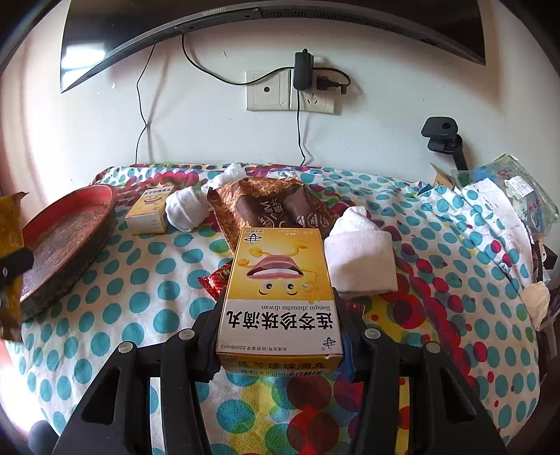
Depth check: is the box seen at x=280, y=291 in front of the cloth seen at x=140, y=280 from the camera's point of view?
Yes.

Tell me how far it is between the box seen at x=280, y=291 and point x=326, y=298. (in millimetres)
Somewhere around 21 mm.

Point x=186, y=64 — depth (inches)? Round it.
About 12 in from the camera.

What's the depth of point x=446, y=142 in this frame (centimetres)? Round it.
Its depth is about 29 cm.

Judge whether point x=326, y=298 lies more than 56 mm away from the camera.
Yes.

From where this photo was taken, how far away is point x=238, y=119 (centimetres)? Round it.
About 38 cm.

